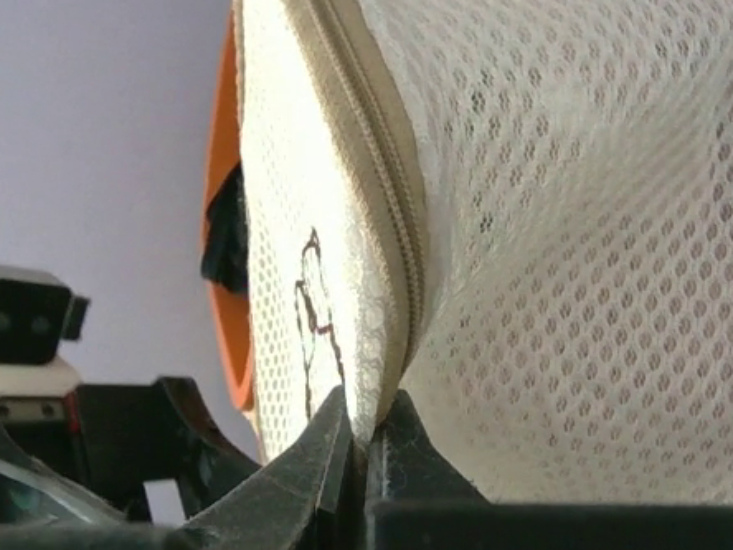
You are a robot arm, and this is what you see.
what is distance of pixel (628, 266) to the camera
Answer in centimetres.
about 13.4 centimetres
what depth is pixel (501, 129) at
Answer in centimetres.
about 12.0 centimetres
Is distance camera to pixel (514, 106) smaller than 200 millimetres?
yes
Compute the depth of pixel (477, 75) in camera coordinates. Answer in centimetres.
about 12.1 centimetres
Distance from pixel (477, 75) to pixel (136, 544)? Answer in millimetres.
about 104 millimetres
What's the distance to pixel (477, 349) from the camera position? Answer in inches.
about 5.3 inches
